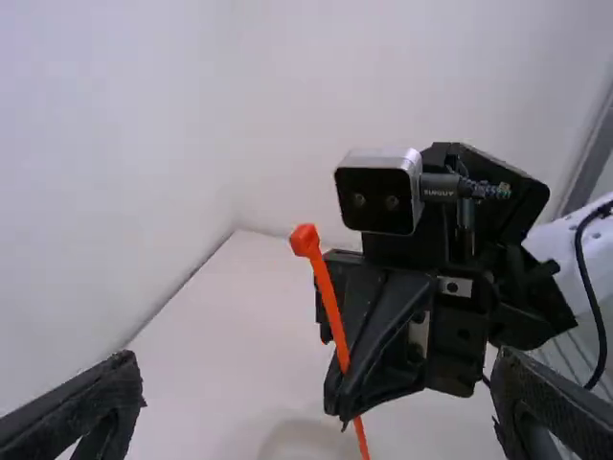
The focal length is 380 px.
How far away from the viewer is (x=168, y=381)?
0.55m

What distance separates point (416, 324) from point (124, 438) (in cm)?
14.7

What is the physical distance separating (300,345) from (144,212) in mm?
349

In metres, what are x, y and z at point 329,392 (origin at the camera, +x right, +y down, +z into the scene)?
(0.006, 0.065, 0.153)

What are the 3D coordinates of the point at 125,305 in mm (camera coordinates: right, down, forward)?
(-311, 118, 612)

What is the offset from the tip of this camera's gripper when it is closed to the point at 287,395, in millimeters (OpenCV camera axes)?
(-41, 207, 462)

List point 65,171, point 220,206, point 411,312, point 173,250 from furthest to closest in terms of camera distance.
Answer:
1. point 220,206
2. point 173,250
3. point 65,171
4. point 411,312

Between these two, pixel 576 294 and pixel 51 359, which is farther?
pixel 51 359

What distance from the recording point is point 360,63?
818mm

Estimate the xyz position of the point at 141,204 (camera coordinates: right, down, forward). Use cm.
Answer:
(-28.2, -4.7, 60.5)

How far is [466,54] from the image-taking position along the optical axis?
77.1cm

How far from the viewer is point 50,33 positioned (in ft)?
1.30

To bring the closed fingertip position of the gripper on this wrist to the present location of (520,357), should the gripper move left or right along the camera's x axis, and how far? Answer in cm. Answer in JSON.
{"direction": "right", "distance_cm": 4.6}

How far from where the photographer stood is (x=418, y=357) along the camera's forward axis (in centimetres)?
19.9

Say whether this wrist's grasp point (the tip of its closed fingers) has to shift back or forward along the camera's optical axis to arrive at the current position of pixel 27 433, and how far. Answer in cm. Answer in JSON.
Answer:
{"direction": "back", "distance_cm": 3.6}

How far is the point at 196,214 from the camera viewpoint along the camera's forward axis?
798 mm

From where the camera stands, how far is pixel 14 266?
0.40 meters

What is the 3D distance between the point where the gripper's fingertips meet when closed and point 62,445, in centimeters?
5.4

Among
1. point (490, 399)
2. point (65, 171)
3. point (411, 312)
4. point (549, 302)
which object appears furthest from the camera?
point (490, 399)

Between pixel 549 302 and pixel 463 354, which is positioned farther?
pixel 549 302

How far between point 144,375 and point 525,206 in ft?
1.81

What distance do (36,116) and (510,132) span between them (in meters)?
0.85

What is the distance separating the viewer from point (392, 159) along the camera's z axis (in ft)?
0.61

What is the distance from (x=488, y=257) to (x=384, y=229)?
0.381 feet

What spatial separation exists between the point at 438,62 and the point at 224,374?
73.7 cm

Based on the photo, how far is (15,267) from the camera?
1.322ft

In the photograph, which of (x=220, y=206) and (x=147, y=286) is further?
(x=220, y=206)
